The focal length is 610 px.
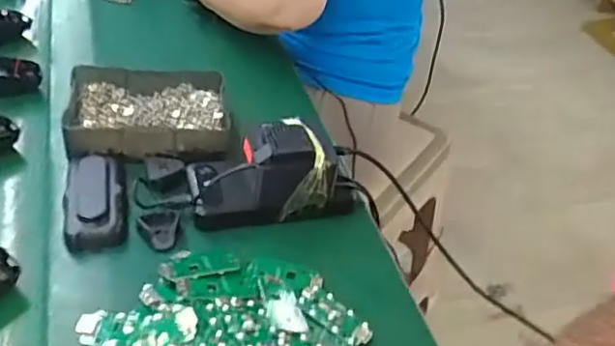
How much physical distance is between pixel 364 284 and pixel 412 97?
0.652 metres

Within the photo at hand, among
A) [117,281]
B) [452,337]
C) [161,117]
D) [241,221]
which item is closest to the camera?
[117,281]

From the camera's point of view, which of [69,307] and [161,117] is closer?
[69,307]

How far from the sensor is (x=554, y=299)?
57.22 inches

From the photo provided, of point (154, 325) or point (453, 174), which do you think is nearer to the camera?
point (154, 325)

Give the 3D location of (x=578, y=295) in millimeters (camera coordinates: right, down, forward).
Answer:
(651, 293, 1471)

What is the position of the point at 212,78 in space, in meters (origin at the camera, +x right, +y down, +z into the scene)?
(-0.106, -0.105, 0.685)

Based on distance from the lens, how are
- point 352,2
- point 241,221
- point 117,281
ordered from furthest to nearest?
point 352,2 → point 241,221 → point 117,281

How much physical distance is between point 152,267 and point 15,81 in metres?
0.303

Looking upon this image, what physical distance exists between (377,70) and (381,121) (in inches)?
10.67

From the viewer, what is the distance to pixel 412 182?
1.014m

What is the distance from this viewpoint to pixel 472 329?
1385 mm

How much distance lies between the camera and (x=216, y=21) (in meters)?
0.865

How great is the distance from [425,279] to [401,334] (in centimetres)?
87.3

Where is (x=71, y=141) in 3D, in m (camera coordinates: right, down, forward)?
(-0.227, -0.030, 0.588)

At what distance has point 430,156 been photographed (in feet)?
3.553

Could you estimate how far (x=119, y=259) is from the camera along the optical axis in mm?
527

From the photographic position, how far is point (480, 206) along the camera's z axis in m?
1.621

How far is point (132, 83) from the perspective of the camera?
2.221 feet

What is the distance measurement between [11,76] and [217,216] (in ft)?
1.000

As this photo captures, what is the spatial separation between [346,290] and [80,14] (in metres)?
0.561

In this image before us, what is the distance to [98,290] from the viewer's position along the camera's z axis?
0.499 metres

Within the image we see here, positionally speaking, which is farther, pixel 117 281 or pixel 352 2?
pixel 352 2
